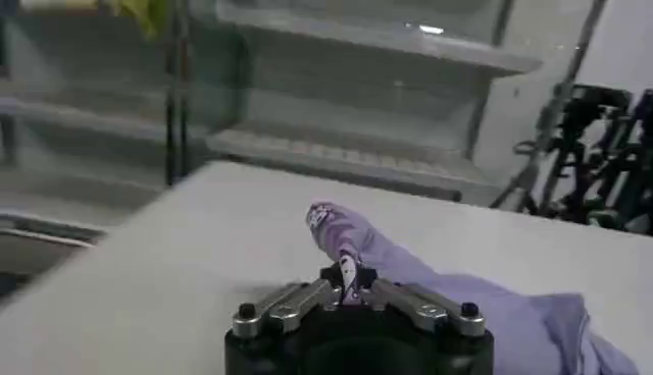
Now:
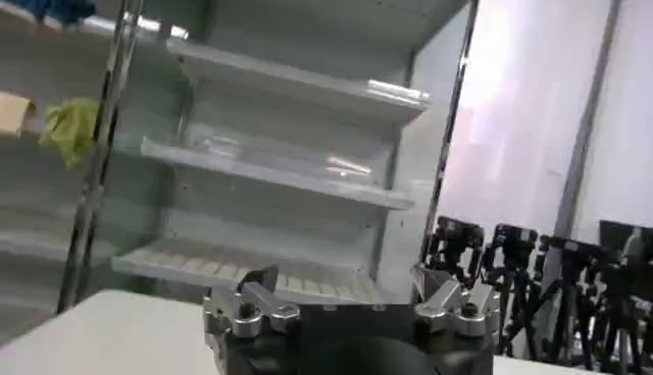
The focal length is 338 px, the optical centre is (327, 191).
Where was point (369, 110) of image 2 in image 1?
out of view
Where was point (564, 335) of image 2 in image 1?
out of view
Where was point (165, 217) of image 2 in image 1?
[246, 96]
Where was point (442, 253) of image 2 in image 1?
[560, 128]
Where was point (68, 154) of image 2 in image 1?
[145, 24]
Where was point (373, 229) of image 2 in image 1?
[473, 102]
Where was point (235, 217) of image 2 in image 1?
[317, 94]
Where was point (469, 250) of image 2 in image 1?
[601, 122]
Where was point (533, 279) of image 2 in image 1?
out of view
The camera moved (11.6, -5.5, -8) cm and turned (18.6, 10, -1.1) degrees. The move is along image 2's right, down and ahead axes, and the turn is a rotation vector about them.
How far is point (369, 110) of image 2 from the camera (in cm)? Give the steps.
In image 1: out of view, so can't triangulate
Depth ~ 133.6 cm
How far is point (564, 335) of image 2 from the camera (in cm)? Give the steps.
In image 1: out of view, so can't triangulate
Depth ~ 131.5 cm
